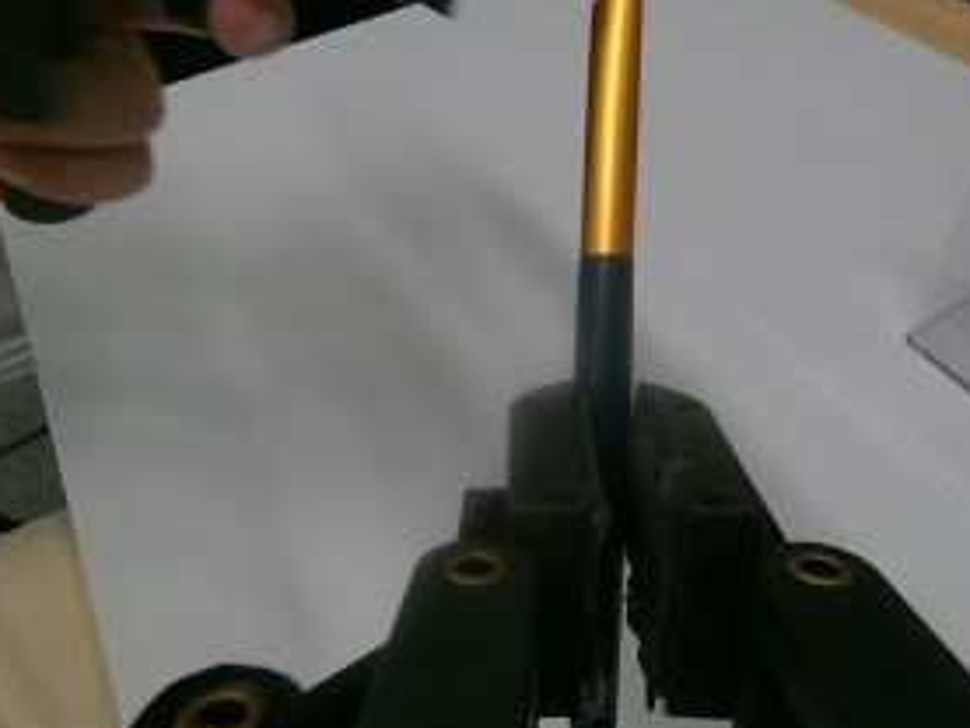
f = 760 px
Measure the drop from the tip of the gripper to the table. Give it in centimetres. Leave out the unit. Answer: 14.6
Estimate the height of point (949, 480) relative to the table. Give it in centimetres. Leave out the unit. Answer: 0.0
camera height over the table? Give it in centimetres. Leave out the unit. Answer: 24.1
